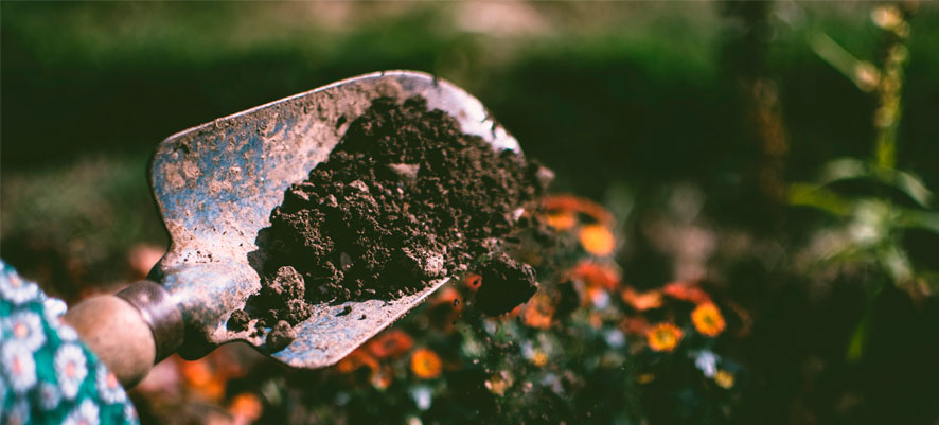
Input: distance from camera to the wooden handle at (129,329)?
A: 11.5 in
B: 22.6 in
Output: A: 11.5 in
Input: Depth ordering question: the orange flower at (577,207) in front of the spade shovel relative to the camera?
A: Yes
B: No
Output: B: No
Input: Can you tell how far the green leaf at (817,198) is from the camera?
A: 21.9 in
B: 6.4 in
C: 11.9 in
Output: A: 21.9 in
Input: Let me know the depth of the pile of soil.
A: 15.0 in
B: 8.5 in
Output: A: 15.0 in
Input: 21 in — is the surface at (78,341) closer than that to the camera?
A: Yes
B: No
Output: A: Yes
